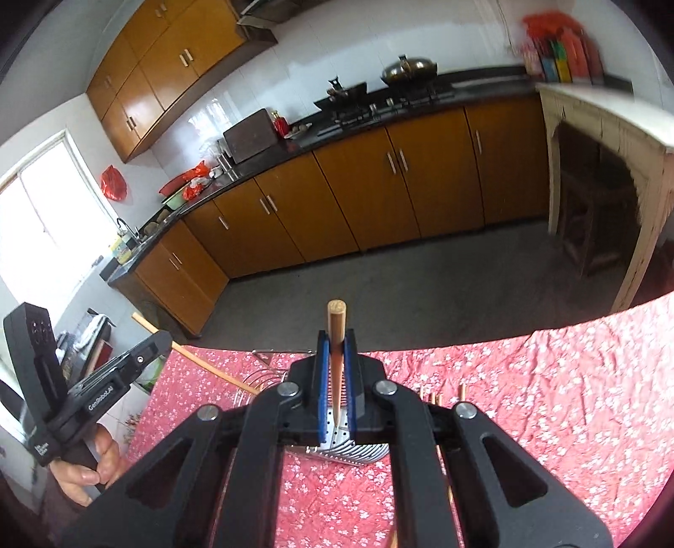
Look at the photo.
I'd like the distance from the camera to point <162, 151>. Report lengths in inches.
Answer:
73.9 inches
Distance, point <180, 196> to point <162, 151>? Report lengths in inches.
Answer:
25.5 inches
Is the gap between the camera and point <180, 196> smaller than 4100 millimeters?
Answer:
Yep
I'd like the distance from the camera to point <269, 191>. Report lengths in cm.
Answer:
136.7 centimeters
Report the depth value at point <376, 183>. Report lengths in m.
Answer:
1.226 meters
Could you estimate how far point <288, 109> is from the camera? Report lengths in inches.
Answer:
59.3 inches
